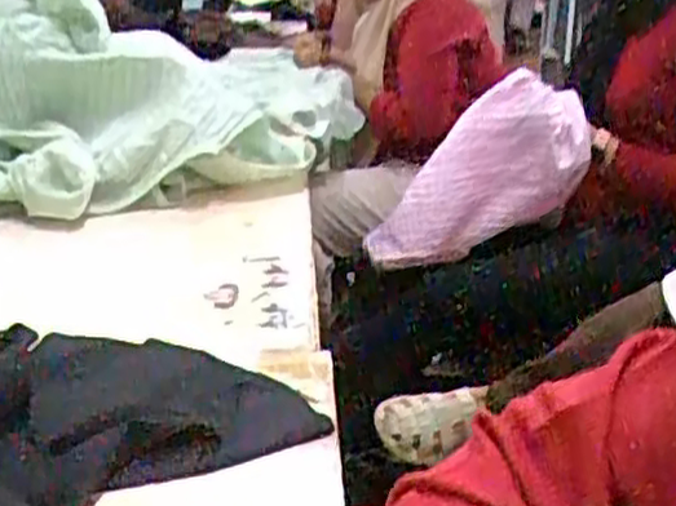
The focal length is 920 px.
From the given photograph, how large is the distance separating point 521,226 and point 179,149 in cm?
70.7

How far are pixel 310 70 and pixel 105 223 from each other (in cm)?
88.5

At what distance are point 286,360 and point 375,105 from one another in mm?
1209

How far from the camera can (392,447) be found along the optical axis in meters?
1.303

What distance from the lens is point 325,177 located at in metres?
1.608

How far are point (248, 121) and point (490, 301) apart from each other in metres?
0.735

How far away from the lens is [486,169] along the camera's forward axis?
1421 mm

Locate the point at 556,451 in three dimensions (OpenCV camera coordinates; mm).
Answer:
(86, 79, 363)

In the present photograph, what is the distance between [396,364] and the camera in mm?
1756

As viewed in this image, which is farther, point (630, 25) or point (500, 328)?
point (500, 328)

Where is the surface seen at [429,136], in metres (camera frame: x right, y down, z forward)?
(0.202, -0.257, 2.017)

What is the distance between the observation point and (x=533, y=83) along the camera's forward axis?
1382mm

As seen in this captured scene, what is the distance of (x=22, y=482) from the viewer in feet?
1.619

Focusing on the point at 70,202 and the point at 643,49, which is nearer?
the point at 70,202

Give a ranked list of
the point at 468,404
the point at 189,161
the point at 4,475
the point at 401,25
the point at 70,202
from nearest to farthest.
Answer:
the point at 4,475, the point at 70,202, the point at 189,161, the point at 468,404, the point at 401,25

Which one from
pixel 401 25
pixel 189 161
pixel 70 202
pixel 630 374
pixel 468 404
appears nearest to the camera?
pixel 630 374

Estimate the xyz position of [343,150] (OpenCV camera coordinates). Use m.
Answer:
(0.010, -0.190, 1.693)

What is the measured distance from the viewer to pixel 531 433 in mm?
376

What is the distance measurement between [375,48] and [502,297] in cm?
61.0

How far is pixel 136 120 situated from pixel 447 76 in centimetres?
107.1

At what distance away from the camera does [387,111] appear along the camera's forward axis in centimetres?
185.1

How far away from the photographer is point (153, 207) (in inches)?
42.94

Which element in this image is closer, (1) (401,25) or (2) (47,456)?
(2) (47,456)
